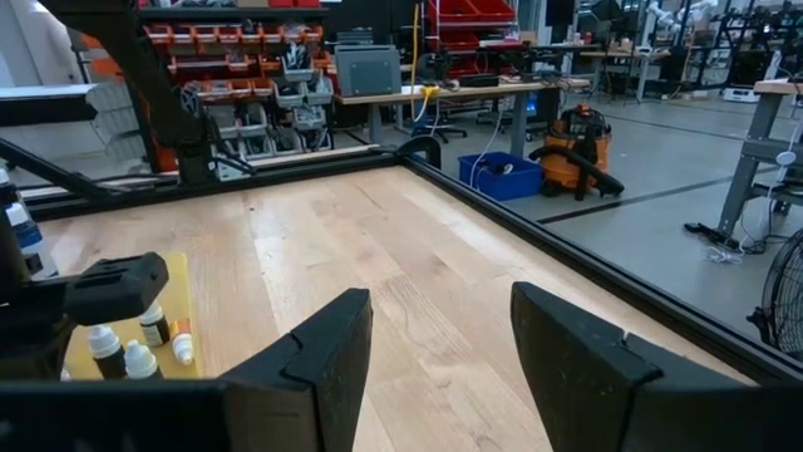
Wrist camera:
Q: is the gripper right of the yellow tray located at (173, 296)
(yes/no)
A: Yes.
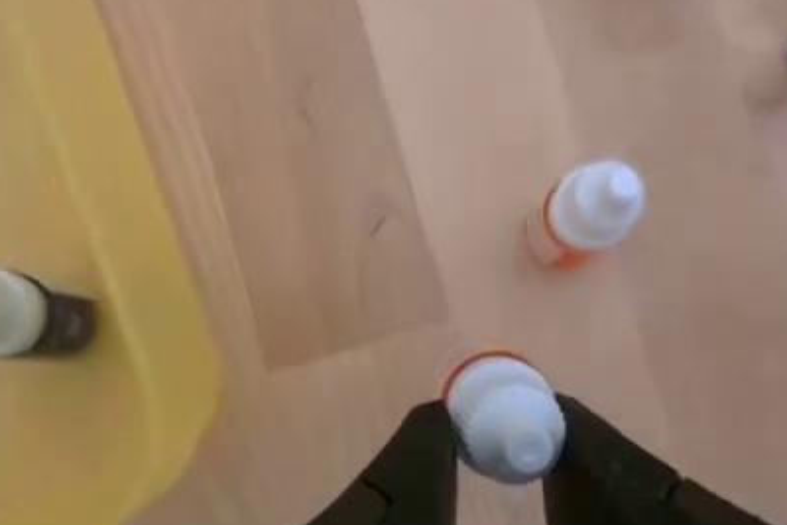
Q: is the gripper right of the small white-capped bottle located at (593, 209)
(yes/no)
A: No.
